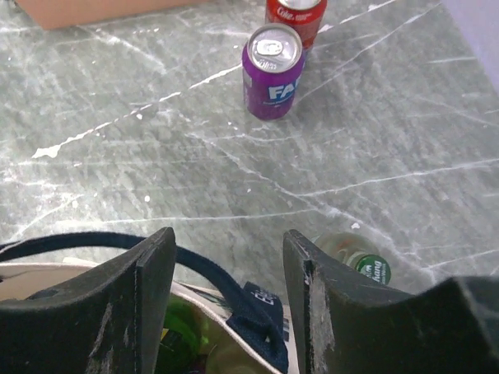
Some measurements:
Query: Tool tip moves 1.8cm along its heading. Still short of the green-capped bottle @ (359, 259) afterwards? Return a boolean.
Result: True
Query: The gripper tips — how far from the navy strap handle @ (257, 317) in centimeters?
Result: Around 5.7cm.
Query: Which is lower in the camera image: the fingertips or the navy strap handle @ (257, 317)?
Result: The navy strap handle @ (257, 317).
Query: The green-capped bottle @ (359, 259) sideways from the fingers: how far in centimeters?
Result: Right: 9.0cm.
